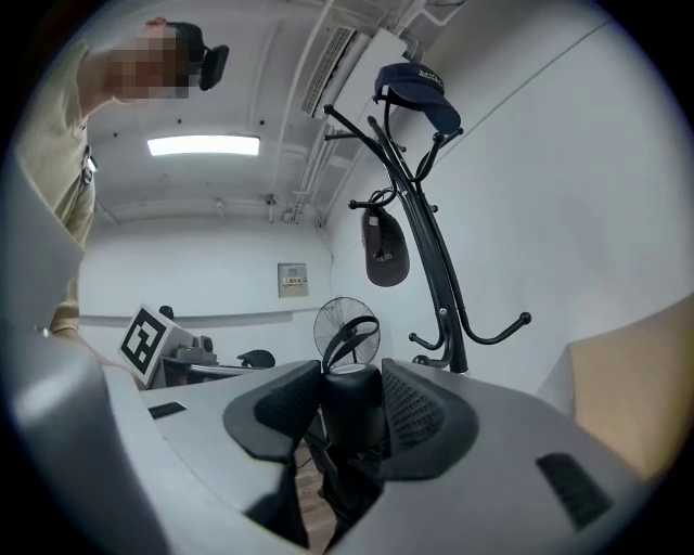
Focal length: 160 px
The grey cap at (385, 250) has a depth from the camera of 0.54 metres.
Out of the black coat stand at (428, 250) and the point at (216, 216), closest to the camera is the black coat stand at (428, 250).
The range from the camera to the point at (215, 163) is 1.55 metres.
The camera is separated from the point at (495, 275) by 0.79 metres.
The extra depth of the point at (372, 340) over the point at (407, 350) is 0.27 metres.
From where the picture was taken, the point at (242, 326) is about 2.08 metres away.
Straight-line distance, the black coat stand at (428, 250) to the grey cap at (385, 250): 0.27 metres.
